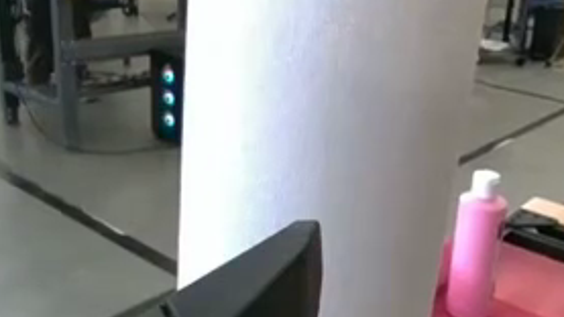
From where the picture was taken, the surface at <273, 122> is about 0.314 metres away.
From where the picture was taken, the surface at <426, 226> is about 0.349 metres away.
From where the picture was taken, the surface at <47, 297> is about 2.437 metres away.
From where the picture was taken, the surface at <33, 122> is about 4.246 metres away.
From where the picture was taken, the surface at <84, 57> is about 3.714 metres away.
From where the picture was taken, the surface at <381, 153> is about 0.315 metres away.
